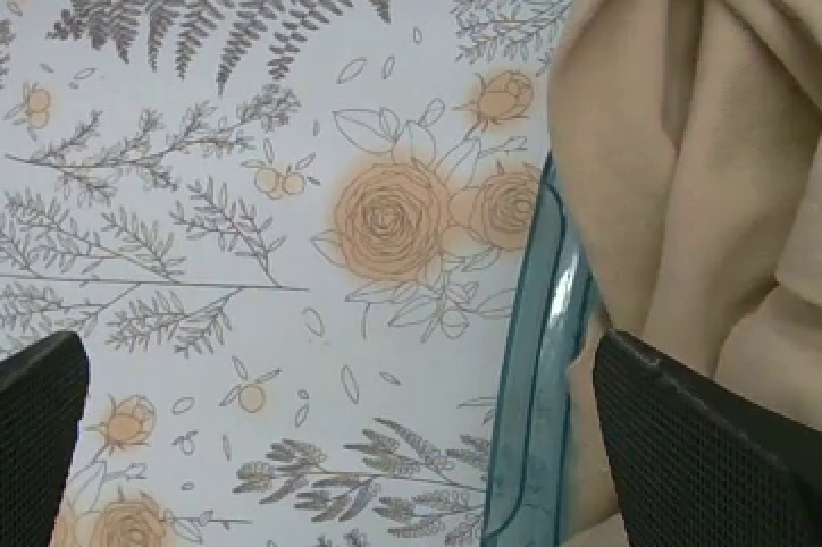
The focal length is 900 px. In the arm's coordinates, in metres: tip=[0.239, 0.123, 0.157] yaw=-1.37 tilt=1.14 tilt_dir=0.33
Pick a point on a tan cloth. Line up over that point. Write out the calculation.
Tan cloth: pixel (811, 80)
Spot straight below the gripper: (468, 405)
Gap right in the picture ≈ 0.086 m
Gap up in the picture ≈ 0.055 m
Picture right, in the arm's axes = (cos(yaw), sin(yaw)) = (cos(-1.37), sin(-1.37)) = (0.199, -0.980)
Picture up, in the arm's axes = (-sin(yaw), cos(yaw)) = (0.980, 0.199)
Move = gap right · picture right + gap up · picture up = 0.086 · (0.199, -0.980) + 0.055 · (0.980, 0.199) = (0.071, -0.073) m
New position = tip + move = (0.239, 0.123) + (0.071, -0.073) = (0.310, 0.050) m
Distance to move = √(0.071² + (-0.073)²) = 0.102 m
Already lined up (within 0.02 m)? 0.102 ≥ 0.02, so no
